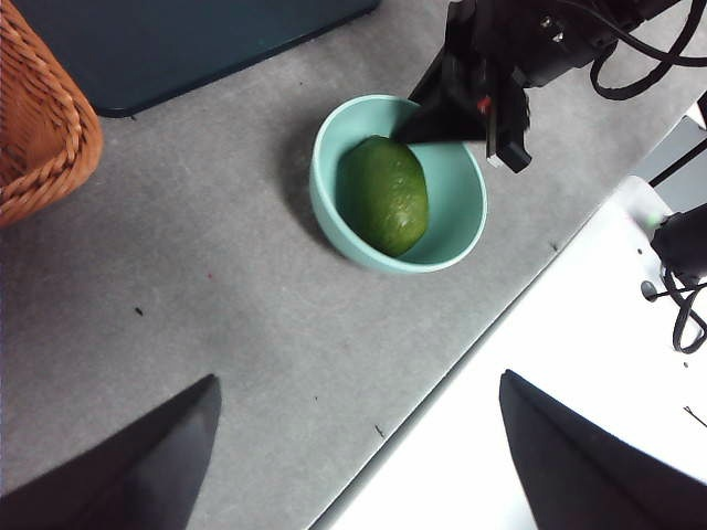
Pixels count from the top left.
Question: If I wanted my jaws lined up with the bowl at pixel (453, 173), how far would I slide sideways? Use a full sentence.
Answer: The left-right offset of the bowl at pixel (453, 173) with respect to the end effector is 63 mm right.

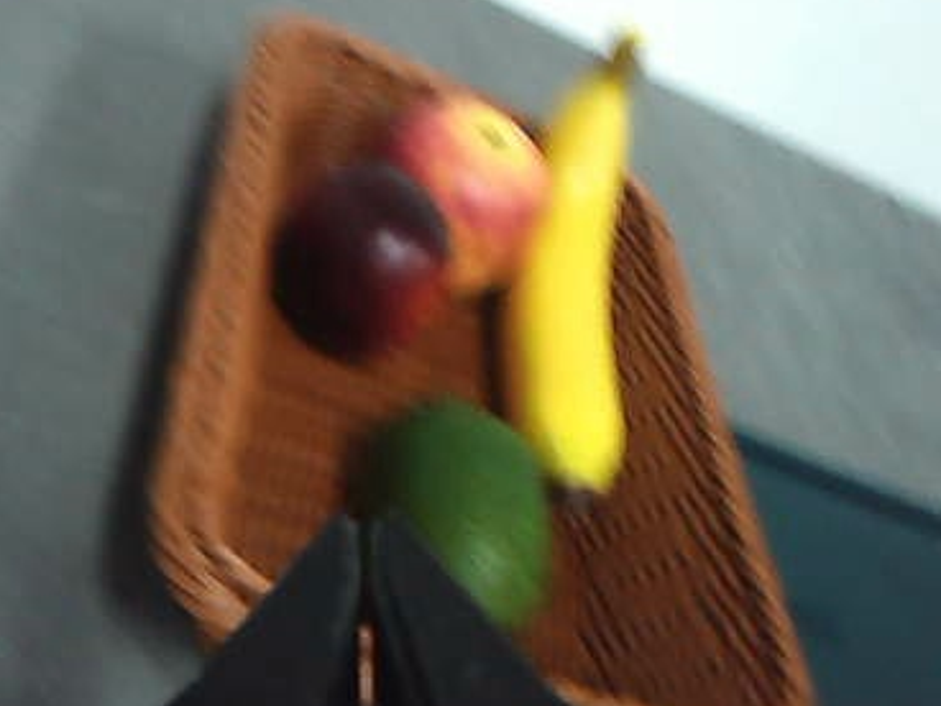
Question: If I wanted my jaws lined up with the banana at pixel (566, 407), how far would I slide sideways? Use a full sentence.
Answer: The left-right offset of the banana at pixel (566, 407) with respect to the end effector is 67 mm right.

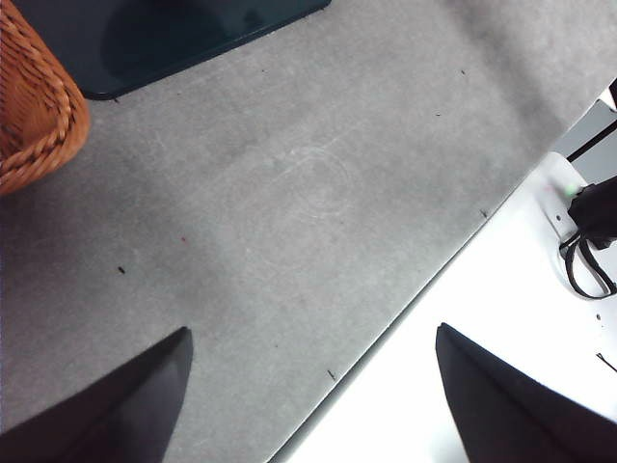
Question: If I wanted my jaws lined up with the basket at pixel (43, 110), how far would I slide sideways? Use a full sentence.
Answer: The left-right offset of the basket at pixel (43, 110) with respect to the end effector is 150 mm left.

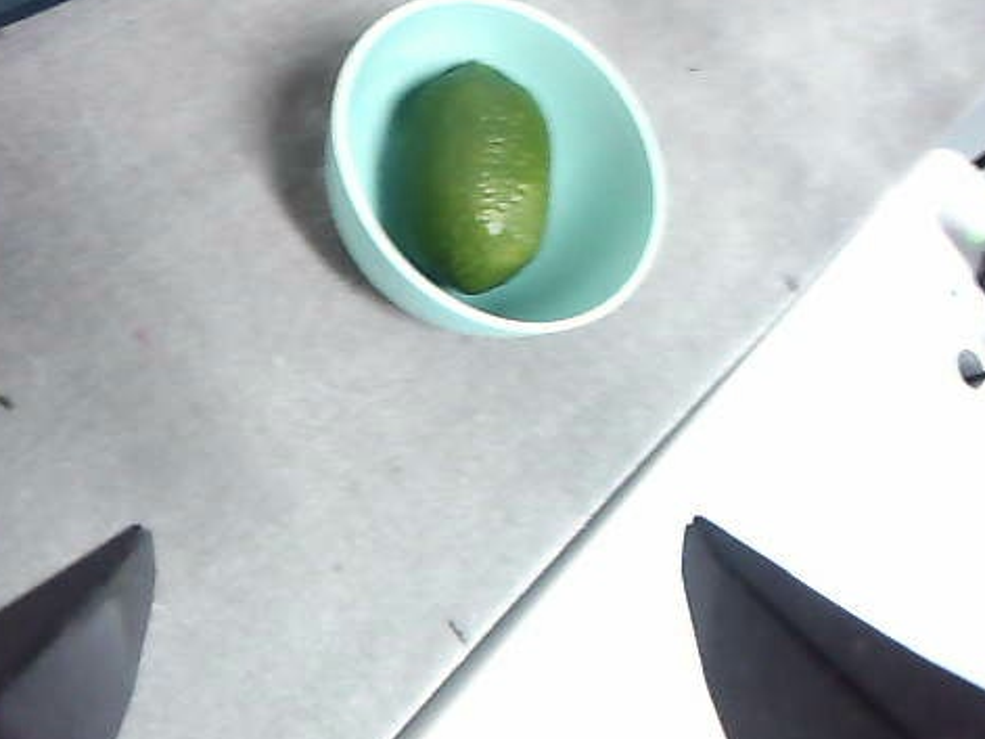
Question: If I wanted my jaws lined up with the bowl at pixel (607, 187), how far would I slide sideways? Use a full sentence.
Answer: The left-right offset of the bowl at pixel (607, 187) with respect to the end effector is 67 mm right.

